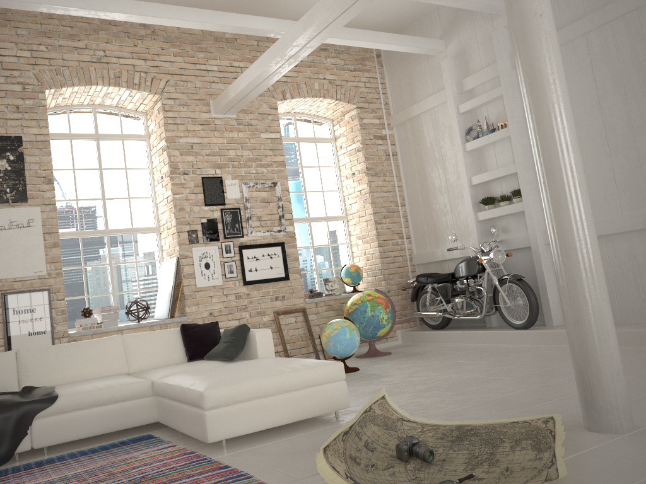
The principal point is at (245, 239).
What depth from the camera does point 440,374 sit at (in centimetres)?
549

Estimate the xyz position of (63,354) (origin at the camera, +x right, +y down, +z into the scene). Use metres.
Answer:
(-1.64, 1.04, 5.06)

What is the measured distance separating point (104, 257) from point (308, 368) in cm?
410

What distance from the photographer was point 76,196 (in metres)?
7.34

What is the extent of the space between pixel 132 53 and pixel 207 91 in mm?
1086

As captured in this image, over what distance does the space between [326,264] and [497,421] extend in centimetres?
548

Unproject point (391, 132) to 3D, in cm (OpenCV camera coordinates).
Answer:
(234, -171, 901)

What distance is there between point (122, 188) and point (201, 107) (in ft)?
5.03

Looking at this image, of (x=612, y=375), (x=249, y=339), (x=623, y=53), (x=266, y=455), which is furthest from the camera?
(x=623, y=53)

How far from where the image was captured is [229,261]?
741 centimetres

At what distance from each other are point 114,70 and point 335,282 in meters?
4.54

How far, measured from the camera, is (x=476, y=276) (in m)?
7.37

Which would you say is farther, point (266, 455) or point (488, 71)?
point (488, 71)

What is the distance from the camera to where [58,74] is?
22.2ft

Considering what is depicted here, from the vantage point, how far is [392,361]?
266 inches

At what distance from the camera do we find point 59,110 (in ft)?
24.3

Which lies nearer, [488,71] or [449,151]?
[488,71]

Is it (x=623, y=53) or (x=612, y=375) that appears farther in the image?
(x=623, y=53)

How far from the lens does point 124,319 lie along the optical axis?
7371 millimetres

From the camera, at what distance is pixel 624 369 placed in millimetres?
4586

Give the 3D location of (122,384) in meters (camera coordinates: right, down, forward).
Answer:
(-0.99, 1.17, 4.51)

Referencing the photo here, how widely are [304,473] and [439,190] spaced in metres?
6.20

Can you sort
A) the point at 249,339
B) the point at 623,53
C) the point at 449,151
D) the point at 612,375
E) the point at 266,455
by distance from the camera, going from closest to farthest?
1. the point at 612,375
2. the point at 266,455
3. the point at 249,339
4. the point at 623,53
5. the point at 449,151
